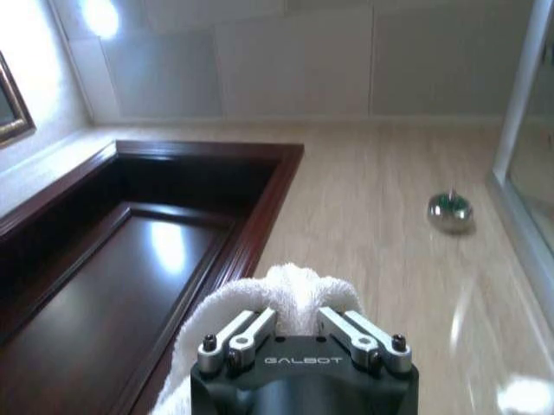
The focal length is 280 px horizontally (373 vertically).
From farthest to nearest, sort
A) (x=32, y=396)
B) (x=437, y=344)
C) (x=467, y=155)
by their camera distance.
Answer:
(x=467, y=155) > (x=32, y=396) > (x=437, y=344)

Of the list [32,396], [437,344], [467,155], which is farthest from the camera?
[467,155]

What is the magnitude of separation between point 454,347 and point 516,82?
20.69 inches

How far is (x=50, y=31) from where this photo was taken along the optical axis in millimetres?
1380

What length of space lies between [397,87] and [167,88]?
1.023 m

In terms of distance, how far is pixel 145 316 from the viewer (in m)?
0.706

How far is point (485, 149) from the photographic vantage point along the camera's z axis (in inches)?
33.92

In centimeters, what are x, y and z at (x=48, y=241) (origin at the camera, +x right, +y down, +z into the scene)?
(-76.0, 7.5, 93.0)

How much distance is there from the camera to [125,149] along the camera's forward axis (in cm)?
119.0

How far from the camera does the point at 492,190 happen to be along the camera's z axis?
0.685 metres

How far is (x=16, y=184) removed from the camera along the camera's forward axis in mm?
1147

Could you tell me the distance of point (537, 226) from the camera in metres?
0.536

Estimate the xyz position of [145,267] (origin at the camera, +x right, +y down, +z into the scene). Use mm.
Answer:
(-396, 126, 843)

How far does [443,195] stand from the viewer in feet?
2.194

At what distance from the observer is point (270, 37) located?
110.1 cm

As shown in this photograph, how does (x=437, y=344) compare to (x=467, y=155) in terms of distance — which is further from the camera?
(x=467, y=155)

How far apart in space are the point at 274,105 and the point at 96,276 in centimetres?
80.5

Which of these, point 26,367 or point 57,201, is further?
point 57,201

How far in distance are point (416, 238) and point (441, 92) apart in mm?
568

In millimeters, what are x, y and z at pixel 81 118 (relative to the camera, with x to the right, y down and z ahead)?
(-1086, -383, 1556)

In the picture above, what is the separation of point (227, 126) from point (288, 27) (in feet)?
1.372

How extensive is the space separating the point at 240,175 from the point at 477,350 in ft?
2.512

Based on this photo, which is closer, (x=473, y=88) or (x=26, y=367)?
(x=26, y=367)
